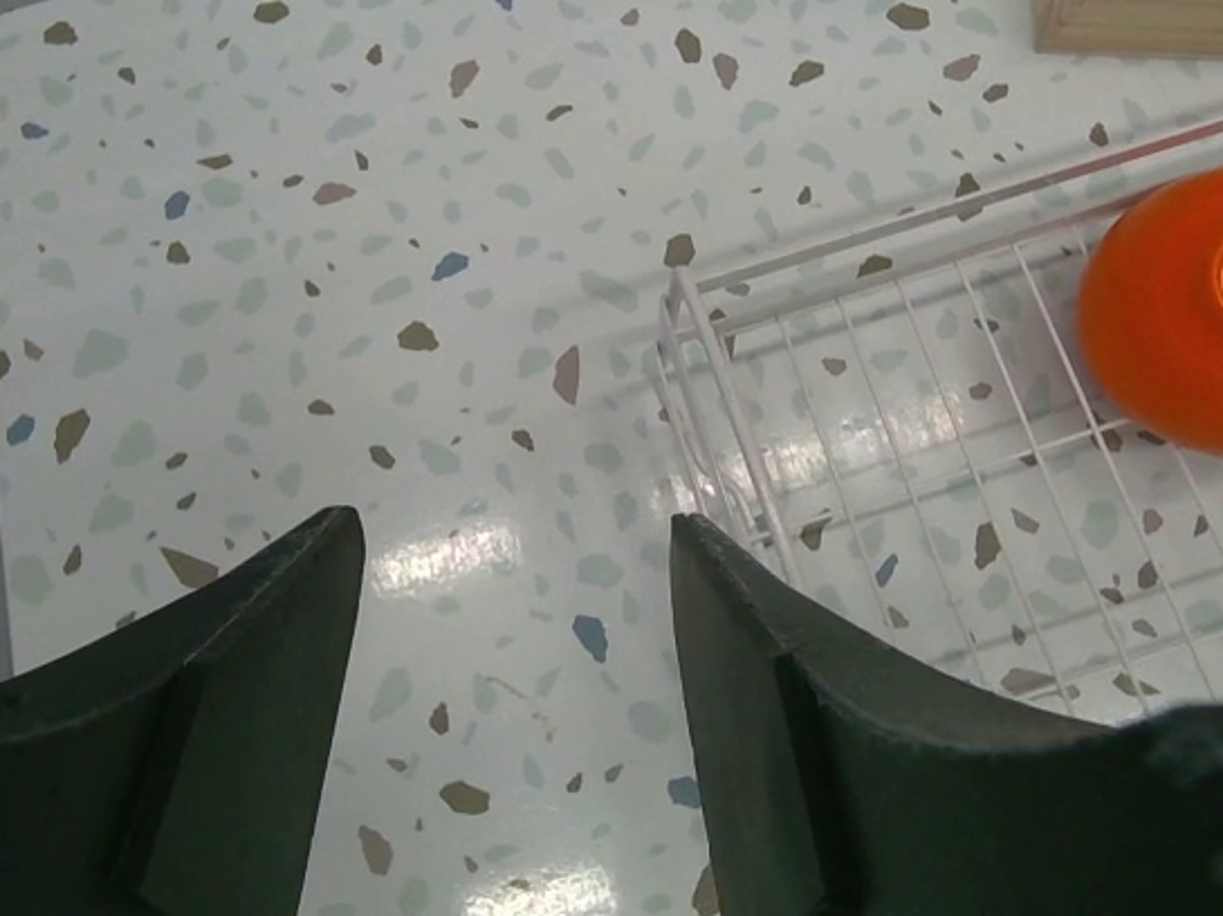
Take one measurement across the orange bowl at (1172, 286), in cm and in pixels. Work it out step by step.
Real span ≈ 9.4 cm
Edge pixels: (1171, 185), (1171, 438)
Apparent span = 438 - 185 = 253 px
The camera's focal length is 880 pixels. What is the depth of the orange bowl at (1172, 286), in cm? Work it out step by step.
Depth = focal length * real span / apparent span = 880 * 9.4 / 253 = 32.7 cm
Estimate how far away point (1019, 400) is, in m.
0.392
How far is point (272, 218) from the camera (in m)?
0.435
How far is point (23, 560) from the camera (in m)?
0.400
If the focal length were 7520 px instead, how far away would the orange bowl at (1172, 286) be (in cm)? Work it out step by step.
Depth = focal length * real span / apparent span = 7520 * 9.4 / 253 = 279.4 cm
